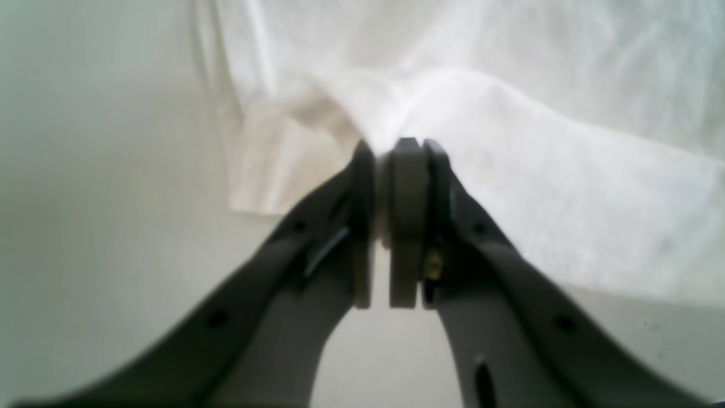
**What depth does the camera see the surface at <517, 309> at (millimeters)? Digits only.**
64

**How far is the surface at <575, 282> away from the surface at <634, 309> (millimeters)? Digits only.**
30

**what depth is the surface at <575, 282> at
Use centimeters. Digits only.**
16.0

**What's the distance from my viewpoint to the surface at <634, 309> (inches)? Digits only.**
6.3

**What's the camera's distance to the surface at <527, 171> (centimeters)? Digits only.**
15.4

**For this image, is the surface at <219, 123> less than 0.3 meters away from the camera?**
yep

